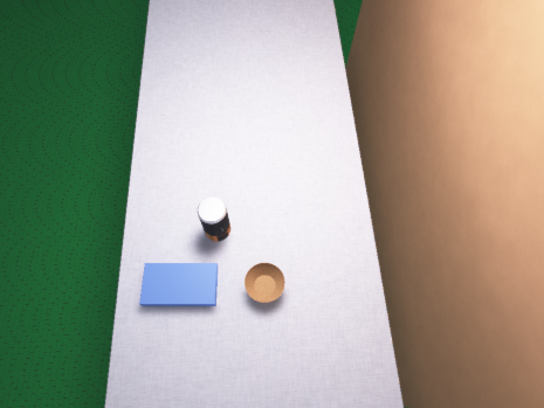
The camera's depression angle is 64°.
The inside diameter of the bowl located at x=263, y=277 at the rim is 9.0 cm.
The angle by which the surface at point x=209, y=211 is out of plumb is 90°.
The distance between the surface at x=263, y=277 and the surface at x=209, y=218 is 19.5 cm.
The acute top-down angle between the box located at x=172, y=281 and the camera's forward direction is 88°.
